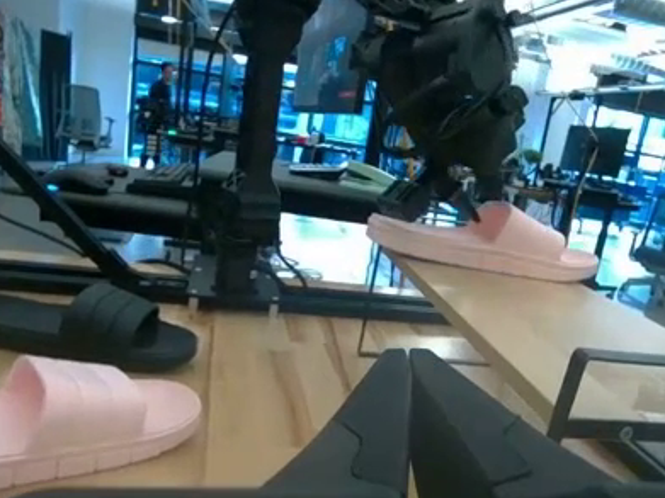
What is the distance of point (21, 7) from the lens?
13.914 ft

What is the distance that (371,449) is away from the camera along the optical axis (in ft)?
0.211

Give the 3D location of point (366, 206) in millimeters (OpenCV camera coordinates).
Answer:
(68, -83, 1087)

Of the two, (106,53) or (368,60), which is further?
(106,53)

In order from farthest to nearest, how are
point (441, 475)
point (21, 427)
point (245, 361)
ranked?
point (245, 361) > point (21, 427) > point (441, 475)

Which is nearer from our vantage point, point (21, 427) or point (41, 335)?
point (21, 427)

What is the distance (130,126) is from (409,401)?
4839mm

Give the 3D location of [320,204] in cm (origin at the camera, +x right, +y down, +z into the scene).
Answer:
(-2.2, -8.5, 107.5)

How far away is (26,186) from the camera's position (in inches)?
27.18

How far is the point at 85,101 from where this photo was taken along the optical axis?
4476 millimetres

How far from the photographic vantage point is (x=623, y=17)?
4.252m

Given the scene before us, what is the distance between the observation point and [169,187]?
3.678ft

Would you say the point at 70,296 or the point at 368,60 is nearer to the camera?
the point at 368,60

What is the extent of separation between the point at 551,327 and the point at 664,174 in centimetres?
465.0

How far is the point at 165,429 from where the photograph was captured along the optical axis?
0.421 m

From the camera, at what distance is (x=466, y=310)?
1.326ft

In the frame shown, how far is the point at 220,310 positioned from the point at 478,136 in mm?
424

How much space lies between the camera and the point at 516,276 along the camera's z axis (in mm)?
552

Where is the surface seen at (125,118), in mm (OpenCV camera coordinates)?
(-1659, -1047, 4528)

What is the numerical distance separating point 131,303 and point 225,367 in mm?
117

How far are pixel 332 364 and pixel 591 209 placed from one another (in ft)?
13.586

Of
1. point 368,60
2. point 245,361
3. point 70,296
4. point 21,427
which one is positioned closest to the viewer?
point 21,427

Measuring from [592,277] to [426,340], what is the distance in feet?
0.802
